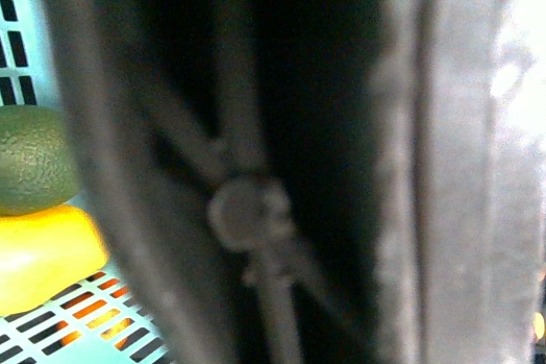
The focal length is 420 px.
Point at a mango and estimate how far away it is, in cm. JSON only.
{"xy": [15, 259], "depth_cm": 23.6}
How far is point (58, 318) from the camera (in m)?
0.271
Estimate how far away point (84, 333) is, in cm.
26.5
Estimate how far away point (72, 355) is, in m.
0.251
